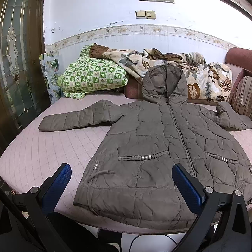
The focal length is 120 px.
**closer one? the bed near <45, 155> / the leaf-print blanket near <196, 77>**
bed

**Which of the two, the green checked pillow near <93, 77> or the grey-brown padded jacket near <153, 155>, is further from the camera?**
green checked pillow

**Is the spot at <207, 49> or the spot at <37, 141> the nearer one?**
spot at <37, 141>

